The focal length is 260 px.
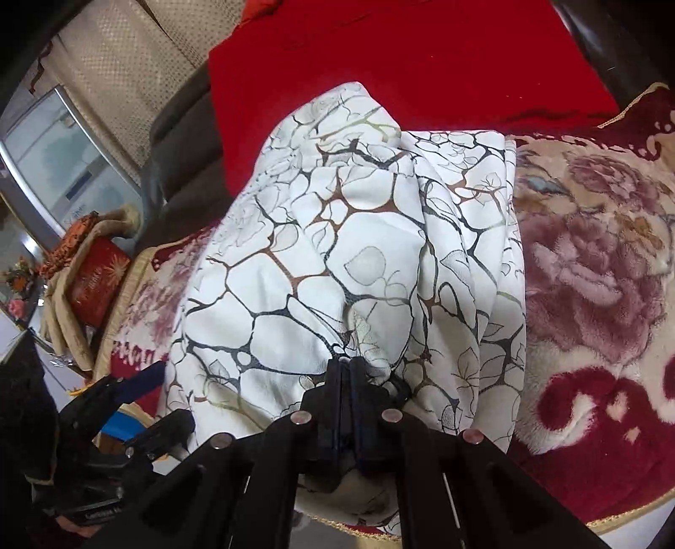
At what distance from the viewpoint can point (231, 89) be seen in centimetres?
47.6

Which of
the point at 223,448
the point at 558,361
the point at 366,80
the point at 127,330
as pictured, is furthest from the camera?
the point at 127,330

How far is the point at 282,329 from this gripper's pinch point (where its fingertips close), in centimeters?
3.8

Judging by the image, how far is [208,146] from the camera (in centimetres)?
59.1

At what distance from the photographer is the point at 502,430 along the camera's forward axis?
10.7 centimetres

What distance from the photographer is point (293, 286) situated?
134 mm

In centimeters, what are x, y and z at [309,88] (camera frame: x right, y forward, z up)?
(-7.3, 42.3, 44.5)

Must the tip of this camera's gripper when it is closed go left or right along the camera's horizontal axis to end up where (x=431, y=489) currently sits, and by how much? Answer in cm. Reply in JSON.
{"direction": "right", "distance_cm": 2.1}

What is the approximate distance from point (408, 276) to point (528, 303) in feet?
0.342

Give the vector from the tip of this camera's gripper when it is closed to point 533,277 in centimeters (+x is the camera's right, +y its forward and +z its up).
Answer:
(14.3, 2.8, 5.0)

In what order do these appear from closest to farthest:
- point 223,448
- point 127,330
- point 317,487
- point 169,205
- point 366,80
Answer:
1. point 223,448
2. point 317,487
3. point 366,80
4. point 127,330
5. point 169,205

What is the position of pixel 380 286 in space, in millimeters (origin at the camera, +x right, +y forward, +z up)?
(18, 122, 4)

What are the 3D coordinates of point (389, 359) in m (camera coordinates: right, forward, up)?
(0.021, 0.113, -0.029)

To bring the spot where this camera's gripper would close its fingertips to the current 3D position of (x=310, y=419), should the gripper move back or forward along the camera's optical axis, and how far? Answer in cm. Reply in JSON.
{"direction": "back", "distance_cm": 5.1}

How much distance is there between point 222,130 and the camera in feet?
1.742

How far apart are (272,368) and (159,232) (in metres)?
0.980

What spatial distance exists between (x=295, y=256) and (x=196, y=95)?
33.56 inches

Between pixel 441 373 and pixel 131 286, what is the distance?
99.1 centimetres

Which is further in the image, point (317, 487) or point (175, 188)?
point (175, 188)

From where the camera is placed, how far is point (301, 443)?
0.072 meters

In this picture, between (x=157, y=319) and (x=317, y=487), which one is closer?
(x=317, y=487)

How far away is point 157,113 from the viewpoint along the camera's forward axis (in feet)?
2.332

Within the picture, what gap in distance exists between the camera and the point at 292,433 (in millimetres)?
71

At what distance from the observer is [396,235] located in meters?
0.127

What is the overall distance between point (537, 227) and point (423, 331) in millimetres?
163

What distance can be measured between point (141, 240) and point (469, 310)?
1.128 m

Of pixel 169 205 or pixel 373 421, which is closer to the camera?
pixel 373 421
